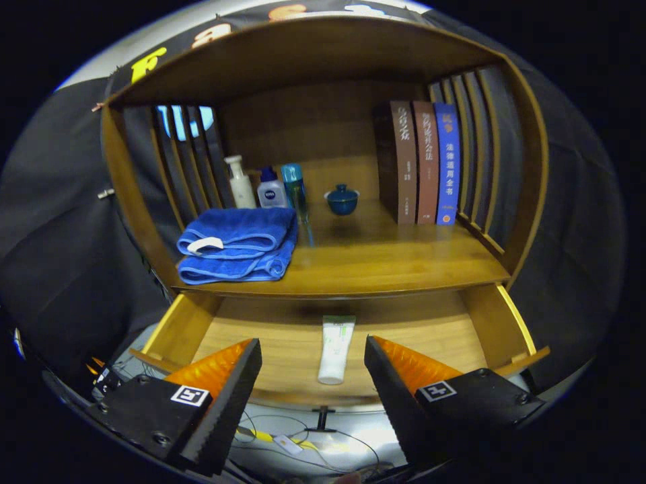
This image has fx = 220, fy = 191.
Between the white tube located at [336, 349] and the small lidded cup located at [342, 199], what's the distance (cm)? 31.7 centimeters.
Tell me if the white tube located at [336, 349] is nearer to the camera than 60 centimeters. Yes.
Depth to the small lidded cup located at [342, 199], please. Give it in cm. 43.9 centimeters.
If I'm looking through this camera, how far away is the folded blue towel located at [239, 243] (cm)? 31.1 centimeters.
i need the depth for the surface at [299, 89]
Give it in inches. 15.6 inches.
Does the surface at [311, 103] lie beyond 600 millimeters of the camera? No.
